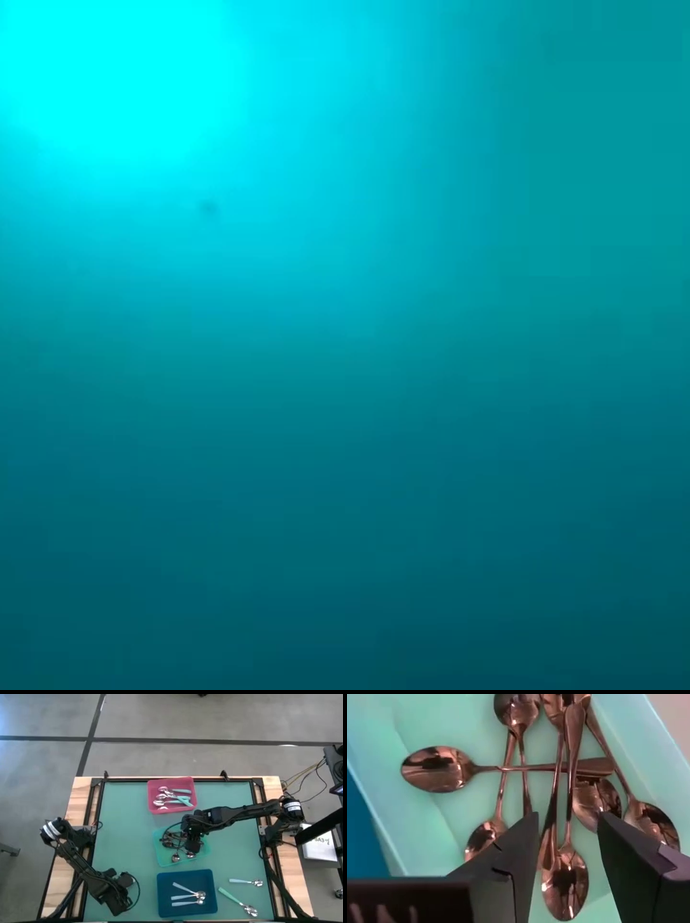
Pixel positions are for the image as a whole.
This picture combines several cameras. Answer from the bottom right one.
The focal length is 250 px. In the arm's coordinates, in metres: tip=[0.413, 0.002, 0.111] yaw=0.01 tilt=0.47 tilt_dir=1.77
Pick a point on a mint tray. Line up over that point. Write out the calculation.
Mint tray: pixel (375, 715)
Going straight down, the gripper lands at: (573, 819)
Gap right in the picture ≈ -0.182 m
Gap up in the picture ≈ 0.094 m
Picture right, in the arm's axes = (cos(yaw), sin(yaw)) = (cos(0.01), sin(0.01)) = (1.000, 0.010)
Picture up, in the arm's axes = (-sin(yaw), cos(yaw)) = (-0.010, 1.000)
Move = gap right × picture right + gap up × picture up = -0.182 × (1.000, 0.010) + 0.094 × (-0.010, 1.000) = (-0.183, 0.092) m
New position = tip + move = (0.413, 0.002) + (-0.183, 0.092) = (0.230, 0.094) m
Length of the move = √((-0.183)² + 0.092²) = 0.205 m
Lined up to begin with (within 0.02 m)? 0.205 ≥ 0.02, so no
